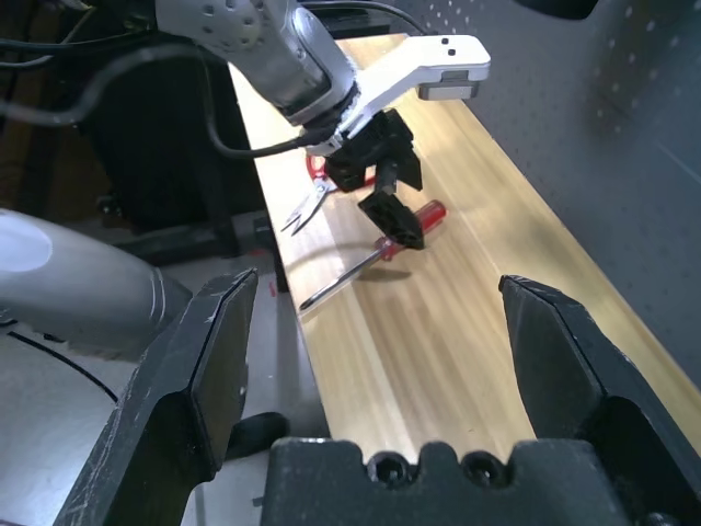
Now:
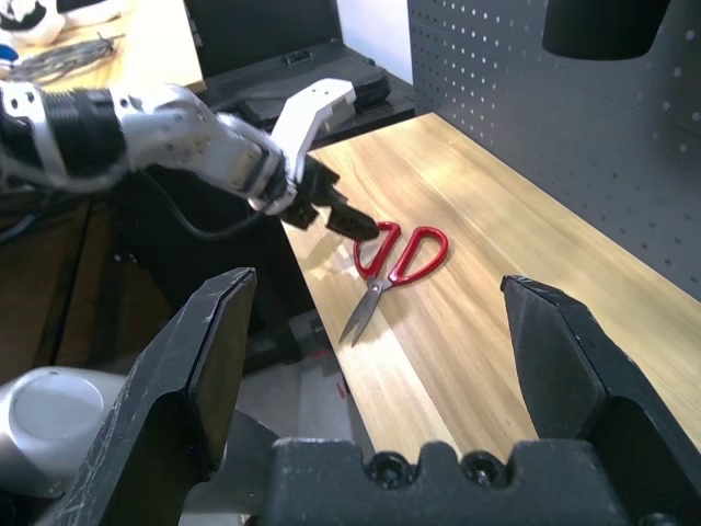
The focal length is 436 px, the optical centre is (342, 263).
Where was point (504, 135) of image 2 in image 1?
hidden
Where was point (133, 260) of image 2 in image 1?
[73, 125]
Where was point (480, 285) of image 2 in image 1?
[412, 203]
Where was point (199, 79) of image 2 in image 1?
out of view
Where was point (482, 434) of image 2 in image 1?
[386, 320]
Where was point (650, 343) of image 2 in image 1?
[533, 271]
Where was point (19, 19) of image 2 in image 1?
out of view
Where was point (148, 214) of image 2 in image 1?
[95, 79]
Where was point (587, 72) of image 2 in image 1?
[546, 25]
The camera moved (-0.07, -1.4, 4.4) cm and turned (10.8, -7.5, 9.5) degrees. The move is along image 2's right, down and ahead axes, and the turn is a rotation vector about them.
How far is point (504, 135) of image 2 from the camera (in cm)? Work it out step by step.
In image 1: hidden, so can't triangulate
Depth by eye ≈ 52.7 cm
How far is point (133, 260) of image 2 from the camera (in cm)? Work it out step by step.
In image 1: (73, 125)
Lens distortion: small
Corrected for the turn = (73, 125) rotated by (-10.8, 7.5, -9.5) degrees = (142, 254)
Disparity in x = 142 - 133 = 9 px, too small to triangulate
Depth by eye ≈ 96.3 cm
